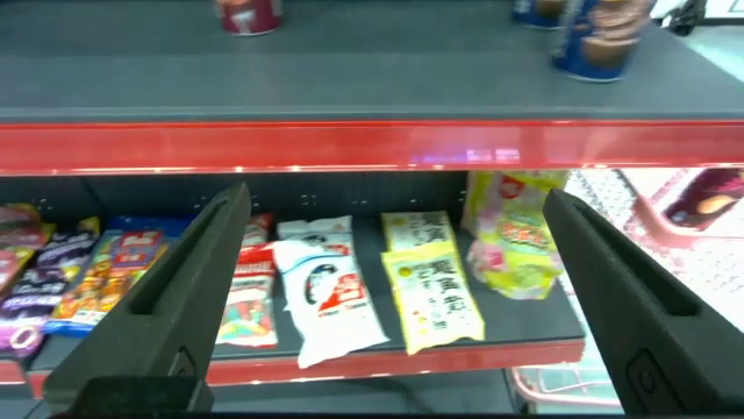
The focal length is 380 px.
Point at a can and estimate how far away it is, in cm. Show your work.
Pixel: (602, 23)
Opposite edges: (562, 24), (635, 45)
Size in pixels = √((635 - 562)² + (45 - 24)²) = 76 px
True size ≈ 5.7 cm
Distance = focal length × true size / size in pixels = 380 × 5.7 / 76 = 28.5 cm
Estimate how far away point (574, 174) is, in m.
0.597
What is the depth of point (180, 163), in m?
0.274
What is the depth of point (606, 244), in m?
0.101
